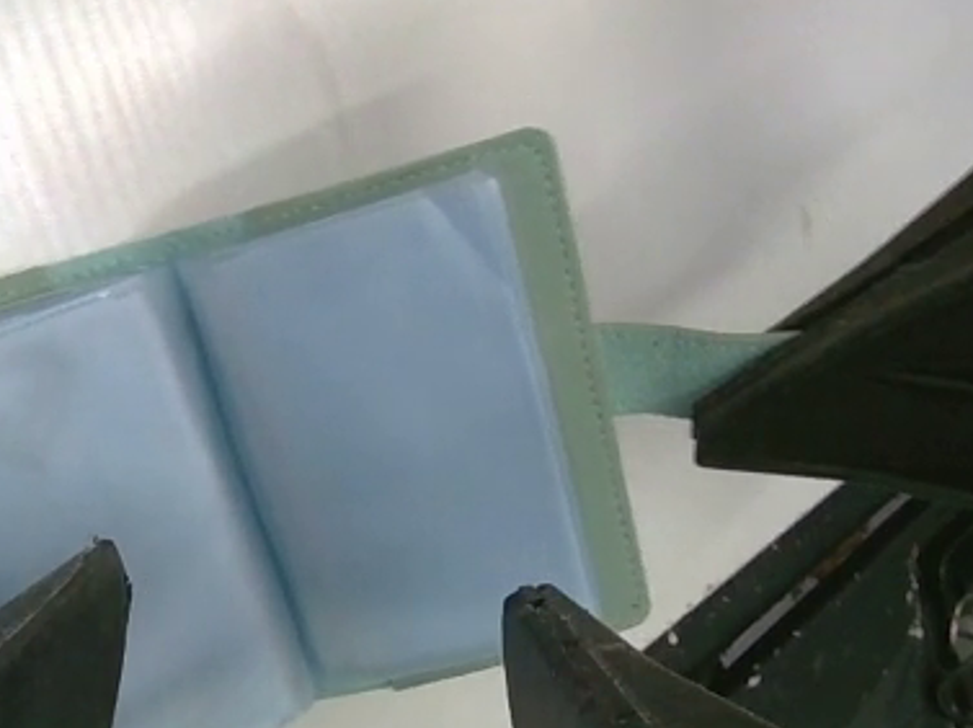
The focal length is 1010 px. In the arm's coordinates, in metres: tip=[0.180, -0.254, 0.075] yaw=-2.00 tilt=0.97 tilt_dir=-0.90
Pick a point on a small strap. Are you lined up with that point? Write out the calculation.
Small strap: at (664, 367)
Where the gripper would land, going straight down: (177, 571)
Error right in the image: about 0.086 m
Error up in the image: about 0.038 m
Image right, in the arm's axes = (cos(yaw), sin(yaw)) = (cos(-2.00), sin(-2.00)) = (-0.416, -0.909)
Image up, in the arm's axes = (-sin(yaw), cos(yaw)) = (0.909, -0.416)
Move = error right * image right + error up * image up = 0.086 * (-0.416, -0.909) + 0.038 * (0.909, -0.416) = (-0.001, -0.094) m
Goal = tip + move = (0.180, -0.254) + (-0.001, -0.094) = (0.179, -0.348) m
Distance to move = sqrt((-0.001)^2 + (-0.094)^2) = 0.094 m
Lined up (within 0.02 m)? 0.094 >= 0.02, so no
